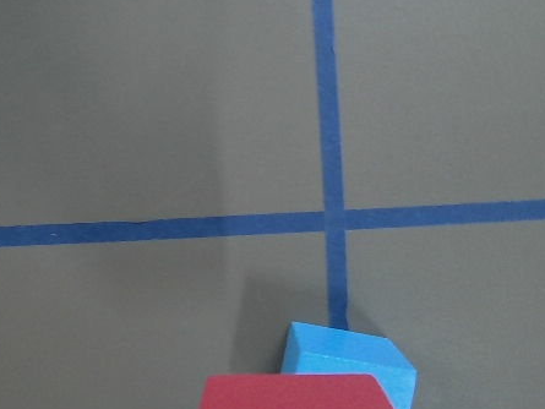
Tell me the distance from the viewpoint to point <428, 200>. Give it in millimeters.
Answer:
approximately 281 mm
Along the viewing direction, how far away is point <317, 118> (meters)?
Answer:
approximately 0.277 m
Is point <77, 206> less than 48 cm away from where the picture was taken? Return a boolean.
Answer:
true
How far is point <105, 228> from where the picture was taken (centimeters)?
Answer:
approximately 27.5 cm
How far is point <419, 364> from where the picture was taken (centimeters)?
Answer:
approximately 28.5 cm
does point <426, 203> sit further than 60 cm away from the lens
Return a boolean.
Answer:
false
